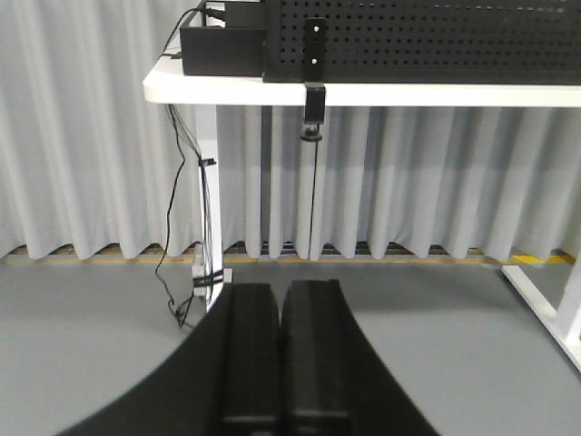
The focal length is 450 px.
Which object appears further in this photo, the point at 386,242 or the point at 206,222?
the point at 386,242

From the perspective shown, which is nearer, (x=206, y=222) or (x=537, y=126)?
(x=206, y=222)

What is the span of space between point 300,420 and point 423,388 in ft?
4.276

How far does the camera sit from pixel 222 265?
115.1 cm

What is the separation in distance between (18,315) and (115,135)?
0.636 metres

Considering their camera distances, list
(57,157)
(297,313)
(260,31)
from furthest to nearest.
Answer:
(57,157) > (260,31) > (297,313)

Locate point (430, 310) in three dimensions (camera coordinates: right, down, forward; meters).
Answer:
(0.499, 0.372, 1.491)

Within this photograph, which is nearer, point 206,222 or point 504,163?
point 206,222

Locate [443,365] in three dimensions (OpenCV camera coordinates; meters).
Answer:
(0.468, 0.481, 1.293)

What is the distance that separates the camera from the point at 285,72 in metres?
0.694

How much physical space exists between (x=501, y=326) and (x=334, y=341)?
155.7 cm

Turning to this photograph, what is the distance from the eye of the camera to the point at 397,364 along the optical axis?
4.225ft

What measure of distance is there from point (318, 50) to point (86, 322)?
44.98 inches

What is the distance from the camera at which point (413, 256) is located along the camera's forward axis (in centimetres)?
172.4

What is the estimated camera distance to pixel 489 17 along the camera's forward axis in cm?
68.1

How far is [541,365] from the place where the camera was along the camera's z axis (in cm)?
130.2

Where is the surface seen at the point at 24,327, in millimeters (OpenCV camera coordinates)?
(-771, 391, 1358)

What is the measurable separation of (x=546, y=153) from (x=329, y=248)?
84.0 cm

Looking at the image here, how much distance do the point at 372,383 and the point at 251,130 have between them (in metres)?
1.391

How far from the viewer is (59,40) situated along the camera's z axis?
4.364 feet

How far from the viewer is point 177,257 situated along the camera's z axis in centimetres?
168.4

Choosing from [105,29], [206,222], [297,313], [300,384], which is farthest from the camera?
[105,29]

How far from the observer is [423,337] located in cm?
138.6
